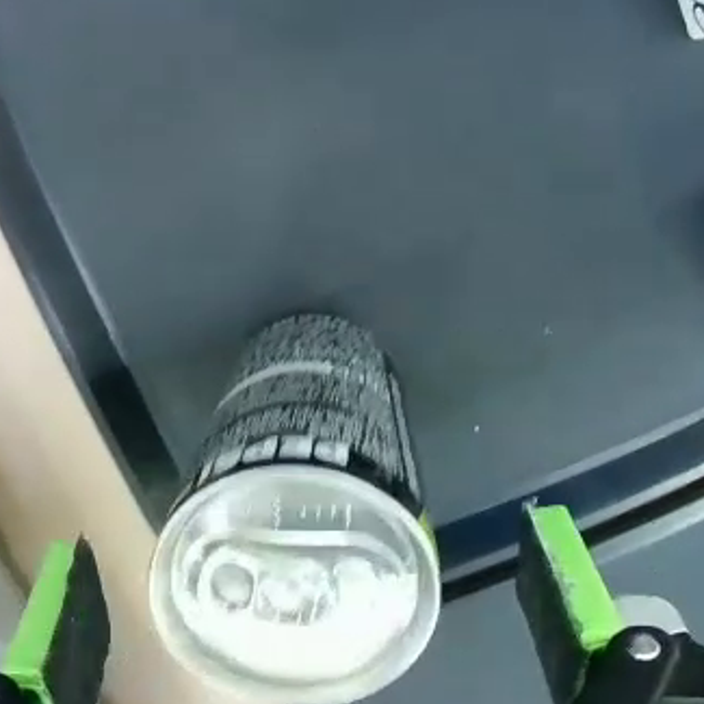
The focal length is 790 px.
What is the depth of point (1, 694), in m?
0.093
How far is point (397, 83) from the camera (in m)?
0.218
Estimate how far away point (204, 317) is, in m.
0.239
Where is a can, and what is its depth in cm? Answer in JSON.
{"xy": [293, 525], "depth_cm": 12.8}
